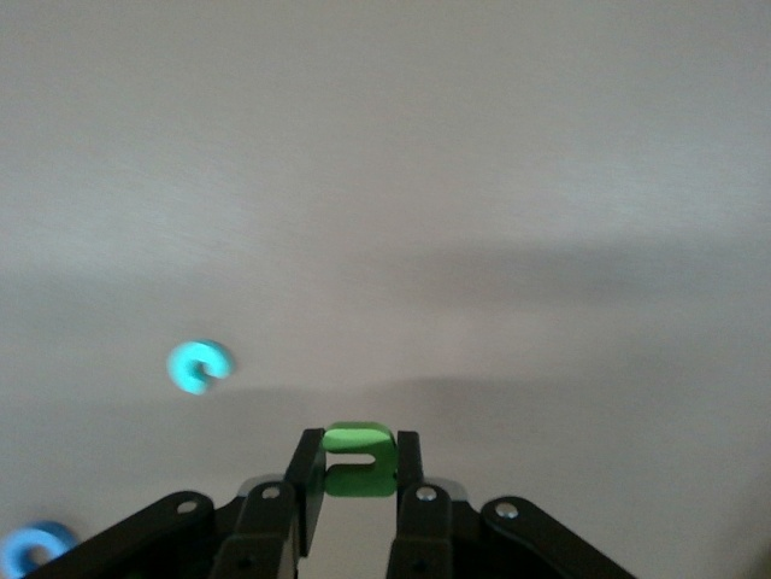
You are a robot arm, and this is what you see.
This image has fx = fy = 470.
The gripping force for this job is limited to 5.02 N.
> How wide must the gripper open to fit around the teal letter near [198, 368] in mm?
Looks like 29 millimeters.
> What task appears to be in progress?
Picking up small coloured pieces
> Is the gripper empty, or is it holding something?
The gripper is holding a green piece between its fingers.
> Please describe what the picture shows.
A black two-fingered gripper holds a green curved piece above a plain greyish surface, on which a turquoise C-shaped piece and a blue ring-shaped piece are lying.
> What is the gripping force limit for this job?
5.02 N
